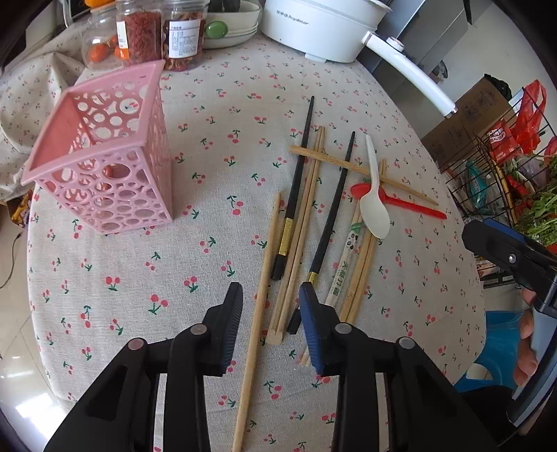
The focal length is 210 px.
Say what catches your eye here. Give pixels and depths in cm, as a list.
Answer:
- pink perforated holder [104, 156]: 6.7 cm
- long bamboo chopstick [259, 313]: 15.1 cm

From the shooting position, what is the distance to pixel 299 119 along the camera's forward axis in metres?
0.230

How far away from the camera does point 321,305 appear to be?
3.70 inches

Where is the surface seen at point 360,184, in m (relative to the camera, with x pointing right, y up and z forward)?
(0.095, 0.054, 0.211)

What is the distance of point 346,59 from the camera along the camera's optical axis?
29.8 cm

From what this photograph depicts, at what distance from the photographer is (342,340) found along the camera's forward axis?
2.81 inches

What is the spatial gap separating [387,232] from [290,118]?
0.167 metres

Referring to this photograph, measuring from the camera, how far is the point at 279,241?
0.574ft

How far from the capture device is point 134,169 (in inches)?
3.32

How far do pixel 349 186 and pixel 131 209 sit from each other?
0.669ft

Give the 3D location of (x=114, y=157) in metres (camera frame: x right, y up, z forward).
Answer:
(-0.070, 0.034, 0.071)

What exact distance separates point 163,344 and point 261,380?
0.330ft

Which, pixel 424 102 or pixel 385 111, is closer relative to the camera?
pixel 385 111

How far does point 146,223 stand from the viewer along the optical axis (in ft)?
0.472

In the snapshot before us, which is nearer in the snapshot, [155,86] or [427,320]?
[155,86]

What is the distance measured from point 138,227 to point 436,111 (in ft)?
7.837

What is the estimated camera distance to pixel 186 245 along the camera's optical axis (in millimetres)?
156

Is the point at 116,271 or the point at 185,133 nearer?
the point at 116,271
